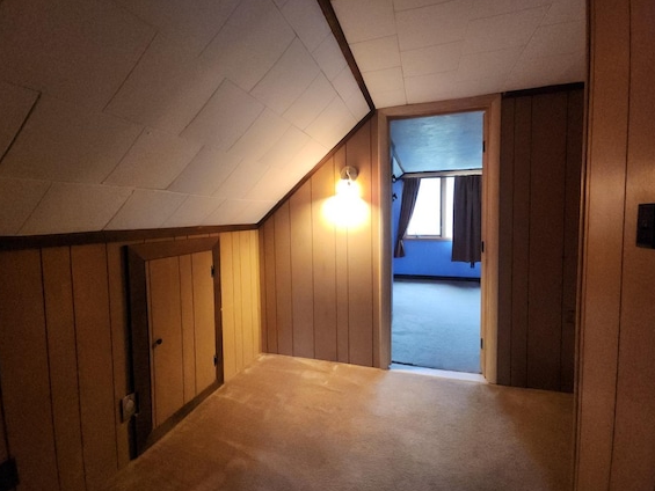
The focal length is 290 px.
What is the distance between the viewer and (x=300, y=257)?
95.8 inches

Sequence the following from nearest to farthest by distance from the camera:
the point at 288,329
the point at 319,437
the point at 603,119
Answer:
the point at 603,119
the point at 319,437
the point at 288,329

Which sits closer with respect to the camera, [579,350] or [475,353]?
[579,350]

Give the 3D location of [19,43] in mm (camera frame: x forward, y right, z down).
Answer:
(653, -670, -442)

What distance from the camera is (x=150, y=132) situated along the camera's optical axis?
1.08 meters

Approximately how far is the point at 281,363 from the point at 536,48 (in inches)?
103

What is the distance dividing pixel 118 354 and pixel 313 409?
3.61ft

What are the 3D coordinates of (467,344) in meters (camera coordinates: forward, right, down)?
(2.78, 1.35, 0.95)

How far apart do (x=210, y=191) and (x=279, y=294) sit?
1157 mm

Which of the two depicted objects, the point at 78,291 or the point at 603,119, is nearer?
the point at 603,119

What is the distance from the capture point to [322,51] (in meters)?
1.29

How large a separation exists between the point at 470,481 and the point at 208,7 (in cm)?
205

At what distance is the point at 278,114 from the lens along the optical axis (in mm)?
1460

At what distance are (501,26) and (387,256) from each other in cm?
152

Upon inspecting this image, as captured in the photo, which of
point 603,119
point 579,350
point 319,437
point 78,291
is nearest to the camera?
point 603,119

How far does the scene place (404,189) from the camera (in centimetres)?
615

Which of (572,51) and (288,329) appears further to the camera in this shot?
(288,329)

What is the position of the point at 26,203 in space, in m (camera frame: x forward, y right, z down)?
(0.99, -0.98, -0.14)

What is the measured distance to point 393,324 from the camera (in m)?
3.41

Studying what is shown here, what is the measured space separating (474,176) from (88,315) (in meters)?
6.01

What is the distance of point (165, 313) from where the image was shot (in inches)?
65.2

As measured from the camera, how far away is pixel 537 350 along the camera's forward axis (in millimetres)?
1966

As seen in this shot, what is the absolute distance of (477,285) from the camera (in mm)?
5440
